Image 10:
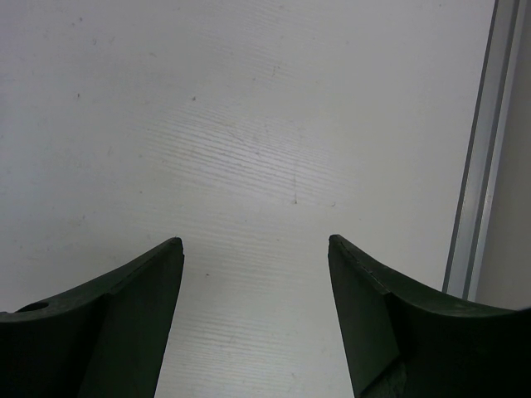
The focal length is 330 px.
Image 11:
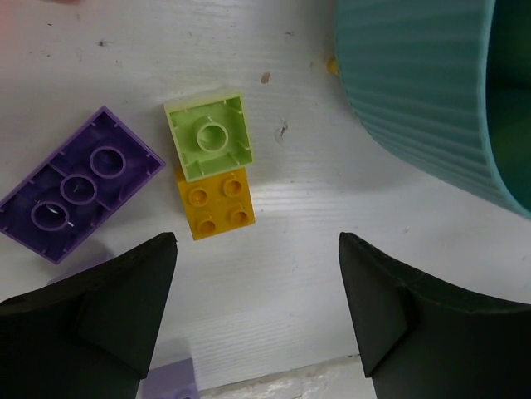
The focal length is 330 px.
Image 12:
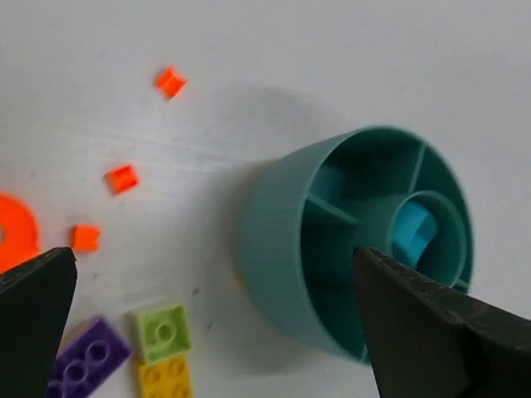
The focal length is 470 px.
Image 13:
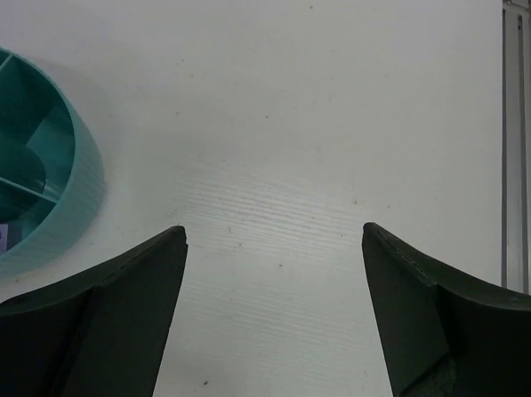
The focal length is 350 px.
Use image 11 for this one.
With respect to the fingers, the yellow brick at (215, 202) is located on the left.
